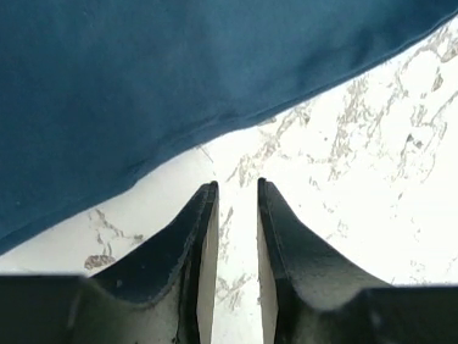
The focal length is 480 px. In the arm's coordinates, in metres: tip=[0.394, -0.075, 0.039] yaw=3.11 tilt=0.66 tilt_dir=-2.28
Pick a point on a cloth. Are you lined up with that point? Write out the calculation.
Cloth: pixel (72, 10)
Going straight down, the gripper lands at: (199, 157)
Error right in the picture ≈ -0.038 m
Error up in the picture ≈ 0.056 m
Picture right, in the arm's axes = (cos(yaw), sin(yaw)) = (cos(3.11), sin(3.11)) = (-1.000, 0.032)
Picture up, in the arm's axes = (-sin(yaw), cos(yaw)) = (-0.032, -1.000)
Move = error right · picture right + error up · picture up = -0.038 · (-1.000, 0.032) + 0.056 · (-0.032, -1.000) = (0.036, -0.057) m
New position = tip + move = (0.394, -0.075) + (0.036, -0.057) = (0.430, -0.132) m
Distance to move = √(0.036² + (-0.057)²) = 0.067 m
Lined up (within 0.02 m)? 0.067 ≥ 0.02, so no
